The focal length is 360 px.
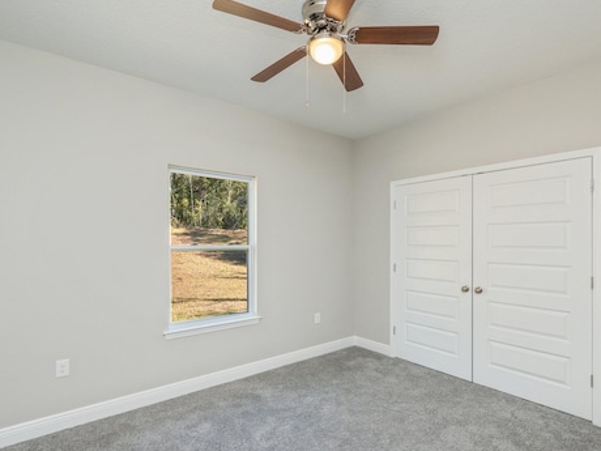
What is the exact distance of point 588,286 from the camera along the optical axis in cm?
254

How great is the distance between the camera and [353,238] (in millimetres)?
4554

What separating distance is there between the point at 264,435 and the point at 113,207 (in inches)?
80.8

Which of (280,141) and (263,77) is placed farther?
(280,141)

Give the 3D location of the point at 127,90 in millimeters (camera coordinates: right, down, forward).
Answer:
(-1369, -1064, 3015)

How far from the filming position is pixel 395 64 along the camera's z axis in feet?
8.80

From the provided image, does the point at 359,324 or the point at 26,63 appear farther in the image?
the point at 359,324

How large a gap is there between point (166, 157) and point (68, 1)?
124 centimetres

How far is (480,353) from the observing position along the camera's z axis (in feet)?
10.4

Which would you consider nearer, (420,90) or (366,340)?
(420,90)

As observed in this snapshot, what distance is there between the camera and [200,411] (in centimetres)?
283

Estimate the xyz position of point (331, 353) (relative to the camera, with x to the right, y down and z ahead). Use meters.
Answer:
(0.37, 1.52, 4.17)

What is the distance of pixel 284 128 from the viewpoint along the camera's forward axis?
3.95 metres

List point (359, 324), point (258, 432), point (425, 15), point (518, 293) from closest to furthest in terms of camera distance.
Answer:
point (425, 15) < point (258, 432) < point (518, 293) < point (359, 324)

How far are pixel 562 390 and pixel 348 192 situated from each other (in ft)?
9.54

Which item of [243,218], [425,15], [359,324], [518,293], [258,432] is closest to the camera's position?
[425,15]

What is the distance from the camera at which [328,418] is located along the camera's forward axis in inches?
104

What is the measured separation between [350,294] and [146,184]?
2.66 m

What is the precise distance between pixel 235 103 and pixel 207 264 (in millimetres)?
1564

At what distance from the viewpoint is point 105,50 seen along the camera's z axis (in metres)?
2.64

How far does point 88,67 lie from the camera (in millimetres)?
2842

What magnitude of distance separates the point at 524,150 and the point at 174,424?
352cm

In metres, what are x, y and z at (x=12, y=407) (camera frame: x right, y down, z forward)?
(-1.91, 1.21, 2.46)
